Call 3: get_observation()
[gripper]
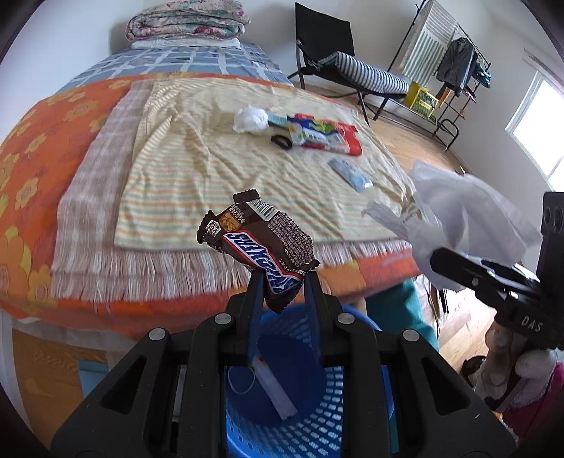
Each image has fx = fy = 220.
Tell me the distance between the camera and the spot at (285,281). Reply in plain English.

The spot at (285,281) is at a depth of 11.4 cm.

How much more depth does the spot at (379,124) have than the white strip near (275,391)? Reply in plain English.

The depth of the spot at (379,124) exceeds that of the white strip near (275,391) by 127.6 cm.

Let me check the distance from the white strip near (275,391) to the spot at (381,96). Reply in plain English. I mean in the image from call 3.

Measured point to point, the white strip near (275,391) and the spot at (381,96) are 140.2 cm apart.

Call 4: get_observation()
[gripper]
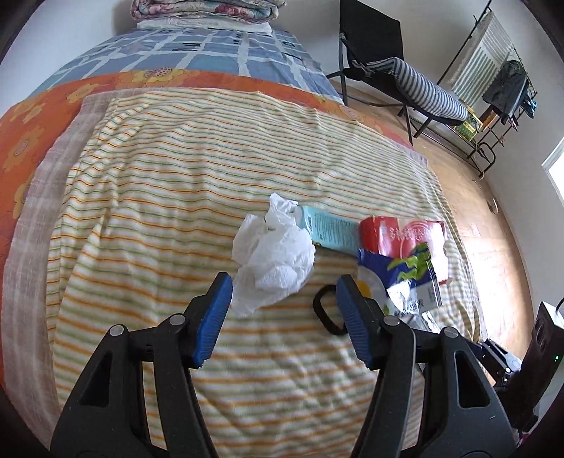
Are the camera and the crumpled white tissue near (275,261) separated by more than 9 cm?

Yes

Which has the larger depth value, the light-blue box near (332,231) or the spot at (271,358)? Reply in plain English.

As for the light-blue box near (332,231) and the spot at (271,358), the farther away is the light-blue box near (332,231).

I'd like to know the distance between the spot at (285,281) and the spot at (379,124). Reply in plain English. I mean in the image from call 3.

A string stretched from the spot at (285,281) to the spot at (379,124) would measure 194.5 cm.

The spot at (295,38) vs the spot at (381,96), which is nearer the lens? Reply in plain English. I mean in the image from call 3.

Of the spot at (295,38) and the spot at (381,96), the camera is closer to the spot at (381,96).

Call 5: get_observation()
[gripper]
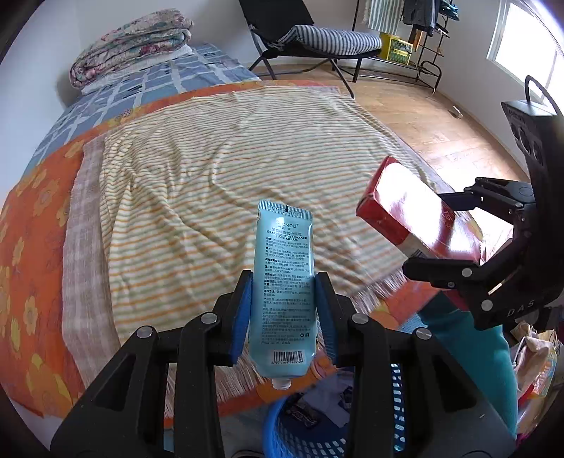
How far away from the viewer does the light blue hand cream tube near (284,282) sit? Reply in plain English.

The distance from the camera to the light blue hand cream tube near (284,282) is 11.3 cm.

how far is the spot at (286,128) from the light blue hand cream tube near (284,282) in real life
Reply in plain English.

In the real scene, the light blue hand cream tube near (284,282) and the spot at (286,128) are separated by 31.2 cm, point to point.

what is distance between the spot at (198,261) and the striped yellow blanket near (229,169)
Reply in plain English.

Taking depth into account, the spot at (198,261) and the striped yellow blanket near (229,169) are 13.5 cm apart.

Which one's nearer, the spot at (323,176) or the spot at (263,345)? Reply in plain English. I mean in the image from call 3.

Of the spot at (323,176) and the spot at (263,345), the lower depth value goes to the spot at (323,176).

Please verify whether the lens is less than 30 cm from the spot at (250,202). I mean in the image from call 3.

Yes

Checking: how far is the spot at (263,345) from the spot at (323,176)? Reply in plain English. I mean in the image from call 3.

The spot at (263,345) and the spot at (323,176) are 35.8 cm apart.

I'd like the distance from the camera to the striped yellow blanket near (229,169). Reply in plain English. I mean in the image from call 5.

From the look of it, the striped yellow blanket near (229,169) is 28.4 cm from the camera.

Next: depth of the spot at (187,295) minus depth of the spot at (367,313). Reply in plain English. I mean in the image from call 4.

How much farther the spot at (187,295) is than the spot at (367,313) from the camera: 5.1 cm.

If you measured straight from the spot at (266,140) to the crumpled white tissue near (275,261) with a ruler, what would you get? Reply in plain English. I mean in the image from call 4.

Straight-line distance, the spot at (266,140) to the crumpled white tissue near (275,261): 15.7 cm.

